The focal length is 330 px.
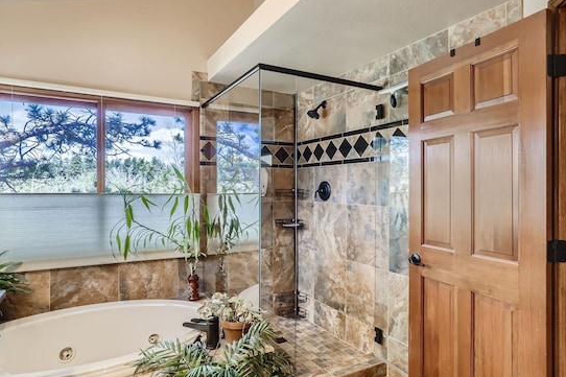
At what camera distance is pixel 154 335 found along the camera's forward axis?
2592 millimetres

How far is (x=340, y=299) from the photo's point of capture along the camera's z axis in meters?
2.77

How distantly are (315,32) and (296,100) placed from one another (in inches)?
31.5

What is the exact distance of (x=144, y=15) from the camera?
285 cm

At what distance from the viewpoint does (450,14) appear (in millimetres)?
1805

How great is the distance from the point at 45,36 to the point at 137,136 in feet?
3.17

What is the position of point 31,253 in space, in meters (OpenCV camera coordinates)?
(-1.90, 0.49, 2.48)

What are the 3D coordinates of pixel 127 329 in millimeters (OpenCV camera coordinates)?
(-1205, 1095, 2556)

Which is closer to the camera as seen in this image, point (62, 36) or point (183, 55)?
point (62, 36)

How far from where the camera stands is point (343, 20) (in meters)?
1.90

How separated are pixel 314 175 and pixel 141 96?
65.7 inches

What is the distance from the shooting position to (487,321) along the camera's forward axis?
5.05 feet

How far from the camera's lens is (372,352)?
2.42 metres

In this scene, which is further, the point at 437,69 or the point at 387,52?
the point at 387,52

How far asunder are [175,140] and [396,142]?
192cm

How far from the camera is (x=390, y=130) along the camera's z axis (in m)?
2.33

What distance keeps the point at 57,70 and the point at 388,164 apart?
8.59ft

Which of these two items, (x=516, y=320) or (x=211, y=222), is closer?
(x=516, y=320)

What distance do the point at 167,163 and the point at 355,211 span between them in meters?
1.71

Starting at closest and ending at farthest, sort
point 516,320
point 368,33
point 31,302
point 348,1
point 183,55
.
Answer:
point 516,320
point 348,1
point 368,33
point 31,302
point 183,55

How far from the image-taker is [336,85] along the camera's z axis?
2.76m

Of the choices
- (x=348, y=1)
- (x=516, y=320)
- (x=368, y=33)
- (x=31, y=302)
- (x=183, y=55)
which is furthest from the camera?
(x=183, y=55)

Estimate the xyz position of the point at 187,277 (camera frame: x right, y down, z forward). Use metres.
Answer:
(-0.88, 0.82, 3.02)
